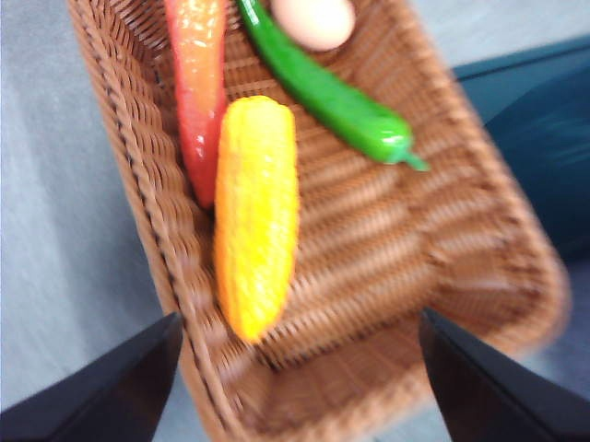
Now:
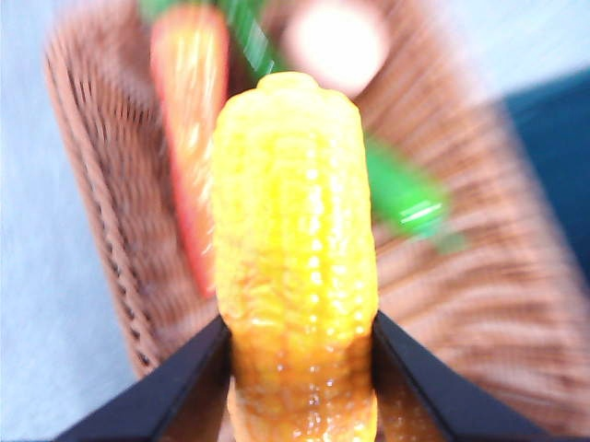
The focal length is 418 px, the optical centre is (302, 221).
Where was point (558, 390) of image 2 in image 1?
[507, 280]
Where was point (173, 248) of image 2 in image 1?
[175, 163]
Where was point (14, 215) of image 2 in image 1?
[12, 140]
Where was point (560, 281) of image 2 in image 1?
[506, 189]
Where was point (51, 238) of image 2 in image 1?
[48, 162]
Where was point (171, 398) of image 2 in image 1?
on the gripper
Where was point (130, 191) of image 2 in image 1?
[140, 106]
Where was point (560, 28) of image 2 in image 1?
[499, 20]
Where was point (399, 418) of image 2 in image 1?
on the gripper
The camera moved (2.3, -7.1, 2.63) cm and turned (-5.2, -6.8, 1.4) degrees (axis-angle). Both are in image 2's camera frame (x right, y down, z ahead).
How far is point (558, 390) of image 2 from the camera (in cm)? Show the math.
Match in image 1: (507, 280)
Lens distortion: small
Corrected for the turn = (507, 280) rotated by (5.2, 6.8, -1.4) degrees = (572, 238)
Parallax in y = 238 - 390 = -152 px
Pixels from centre = 238 - 221 = 17 px
Depth = (focal length * move down - pixels from centre * move ahead) / parallax = (418 * (-7.1) - 17 * 2.63) / (-152) = (-2967.8 - 44.71) / (-152) = -3012.51 / (-152) = 19.8 cm
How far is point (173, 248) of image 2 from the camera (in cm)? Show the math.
Match in image 1: (175, 163)
Lens distortion: small
Corrected for the turn = (175, 163) rotated by (5.2, 6.8, -1.4) degrees = (224, 128)
Parallax in y = 128 - 248 = -120 px
Pixels from centre = 128 - 221 = -93 px
Depth = (focal length * move down - pixels from centre * move ahead) / parallax = (418 * (-7.1) - (-93) * 2.63) / (-120) = (-2967.8 - (-244.59)) / (-120) = -2723.21 / (-120) = 22.7 cm
